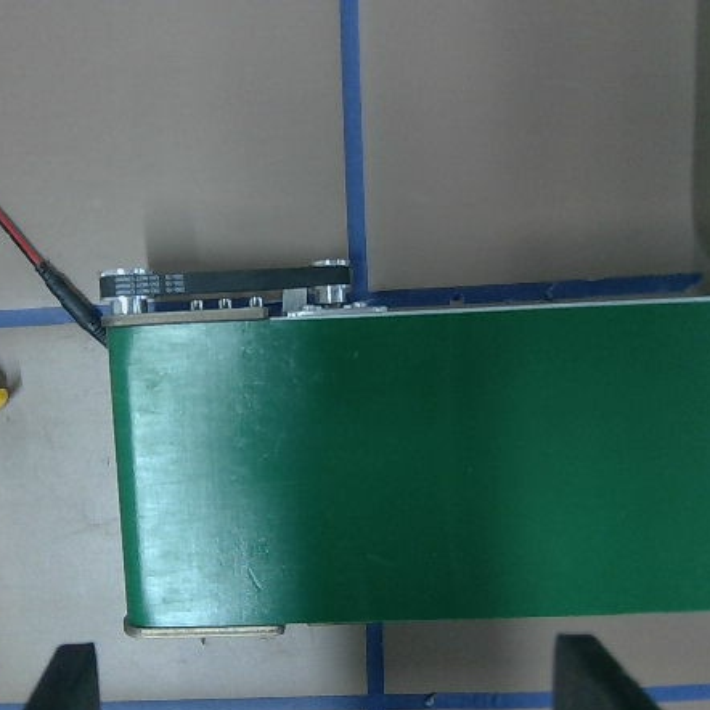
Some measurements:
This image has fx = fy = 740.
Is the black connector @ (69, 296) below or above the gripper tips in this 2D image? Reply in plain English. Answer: In the 2D image, the black connector @ (69, 296) is above the gripper tips.
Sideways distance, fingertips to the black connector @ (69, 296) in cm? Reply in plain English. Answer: Roughly 12.3 centimeters left.
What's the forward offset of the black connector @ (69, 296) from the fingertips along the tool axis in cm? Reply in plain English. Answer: Approximately 27.3 centimeters.
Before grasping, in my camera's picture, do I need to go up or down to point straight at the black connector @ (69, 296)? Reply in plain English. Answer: Camera frame says up.
